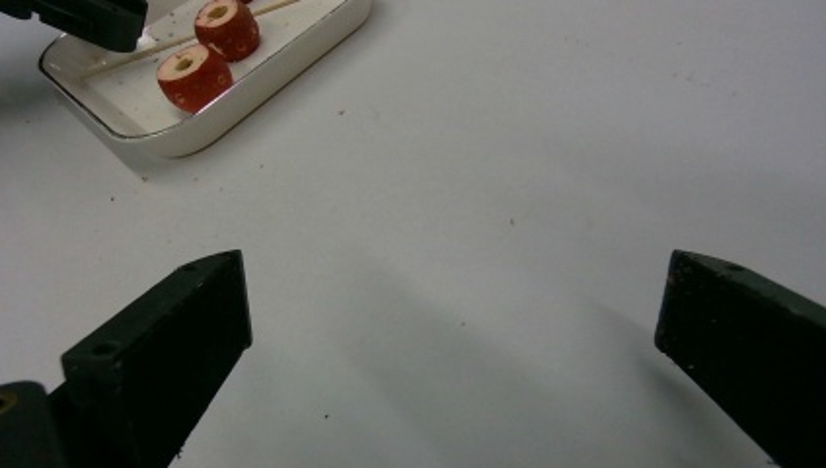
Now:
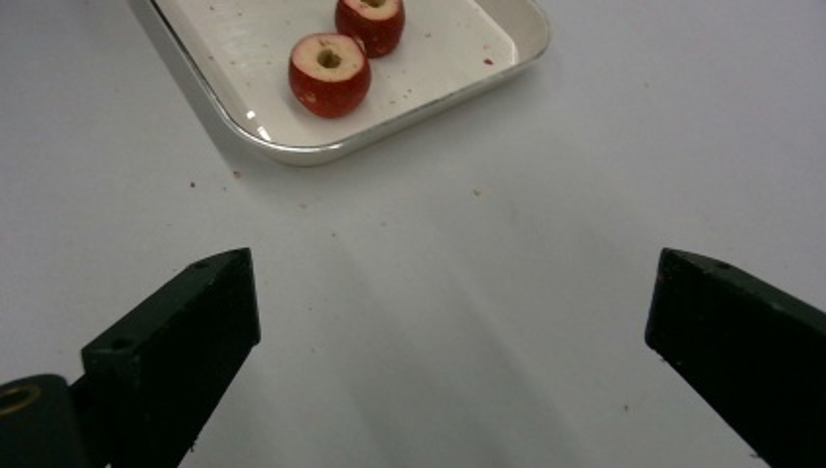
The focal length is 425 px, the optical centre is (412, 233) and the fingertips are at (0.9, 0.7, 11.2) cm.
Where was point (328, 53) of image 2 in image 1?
[183, 61]
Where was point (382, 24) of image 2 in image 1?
[228, 26]
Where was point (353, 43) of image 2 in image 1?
[202, 47]
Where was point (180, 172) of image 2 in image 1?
[99, 191]
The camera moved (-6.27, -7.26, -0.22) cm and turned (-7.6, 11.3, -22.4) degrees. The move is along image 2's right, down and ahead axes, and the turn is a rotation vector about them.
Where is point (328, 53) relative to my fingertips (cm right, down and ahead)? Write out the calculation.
Match in image 1: (183, 61)
Lens distortion: small
Corrected for the turn = (183, 61) rotated by (7.6, -11.3, 22.4) degrees = (155, -147)
Parallax in y = -147 − 53 = -200 px
Pixels from centre = -147 − 233 = -380 px
Depth = (focal length × move down − pixels from centre × move ahead) ÷ parallax = (425 × (-7.26) − (-380) × (-0.22)) ÷ (-200) = (-3085.5 − 83.6) ÷ (-200) = -3169.1 ÷ (-200) = 15.8 cm
Right of the camera = (x − centre x) × depth ÷ focal length = (328 − 412) × 15.8 ÷ 425 = -3.1 cm
Down from the camera = (y − centre y) × depth ÷ focal length = (53 − 233) × 15.8 ÷ 425 = -6.7 cm
From the fingertips = (right, down, depth) − fingertips = (-3.1, -6.7, 15.8) − (0.9, 0.7, 11.2) = (-4.0, -7.4, 4.6) cm
Would the fingertips close on that exact spot? no
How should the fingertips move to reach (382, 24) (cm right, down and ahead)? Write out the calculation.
Match in image 1: (228, 26)
Lens distortion: small
Corrected for the turn = (228, 26) rotated by (7.6, -11.3, 22.4) degrees = (225, -159)
Parallax in y = -159 − 24 = -183 px
Pixels from centre = -159 − 233 = -392 px
Depth = (focal length × move down − pixels from centre × move ahead) ÷ parallax = (425 × (-7.26) − (-392) × (-0.22)) ÷ (-183) = (-3085.5 − 86.24) ÷ (-183) = -3171.74 ÷ (-183) = 17.3 cm
Right of the camera = (x − centre x) × depth ÷ focal length = (382 − 412) × 17.3 ÷ 425 = -1.2 cm
Down from the camera = (y − centre y) × depth ÷ focal length = (24 − 233) × 17.3 ÷ 425 = -8.5 cm
From the fingertips = (right, down, depth) − fingertips = (-1.2, -8.5, 17.3) − (0.9, 0.7, 11.2) = (-2.1, -9.2, 6.1) cm
Would the fingertips close on that exact spot? no
